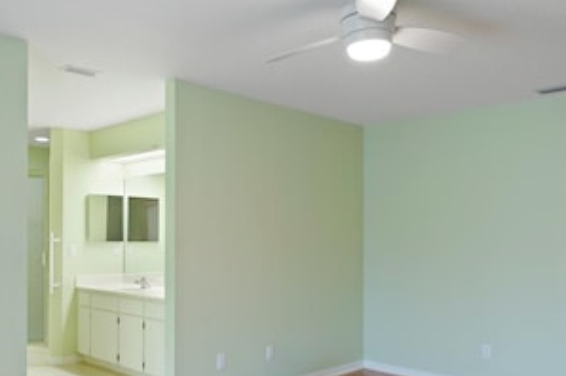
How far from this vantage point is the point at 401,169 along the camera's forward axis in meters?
5.49

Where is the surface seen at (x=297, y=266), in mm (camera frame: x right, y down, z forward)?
(124, 722, 5012)

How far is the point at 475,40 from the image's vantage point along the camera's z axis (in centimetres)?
332

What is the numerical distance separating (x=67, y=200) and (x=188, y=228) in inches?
95.6

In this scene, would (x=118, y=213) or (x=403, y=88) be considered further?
(x=118, y=213)

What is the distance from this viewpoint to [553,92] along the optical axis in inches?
174

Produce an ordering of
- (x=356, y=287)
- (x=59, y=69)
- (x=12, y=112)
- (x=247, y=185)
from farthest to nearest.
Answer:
(x=356, y=287)
(x=247, y=185)
(x=59, y=69)
(x=12, y=112)

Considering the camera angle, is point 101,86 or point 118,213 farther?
point 118,213

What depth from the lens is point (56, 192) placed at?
6.02 m

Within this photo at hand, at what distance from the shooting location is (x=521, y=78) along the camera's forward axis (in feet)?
13.3

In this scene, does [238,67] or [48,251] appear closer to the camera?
[238,67]

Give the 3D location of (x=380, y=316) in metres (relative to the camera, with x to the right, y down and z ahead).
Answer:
(0.98, 1.30, 5.55)

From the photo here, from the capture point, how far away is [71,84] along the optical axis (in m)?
4.30

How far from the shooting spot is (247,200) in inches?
182

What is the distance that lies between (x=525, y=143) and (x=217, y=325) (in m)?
2.91

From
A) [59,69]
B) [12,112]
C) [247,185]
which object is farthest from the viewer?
[247,185]

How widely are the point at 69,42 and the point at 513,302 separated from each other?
3.90 m

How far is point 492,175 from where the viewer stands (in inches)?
192

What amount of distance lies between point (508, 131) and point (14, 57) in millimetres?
3758

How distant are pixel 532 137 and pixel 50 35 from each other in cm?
366

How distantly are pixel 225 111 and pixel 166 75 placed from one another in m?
0.62

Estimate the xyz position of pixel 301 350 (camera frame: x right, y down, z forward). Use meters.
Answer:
(0.16, 1.48, 4.97)

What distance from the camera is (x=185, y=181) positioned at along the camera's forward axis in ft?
13.7
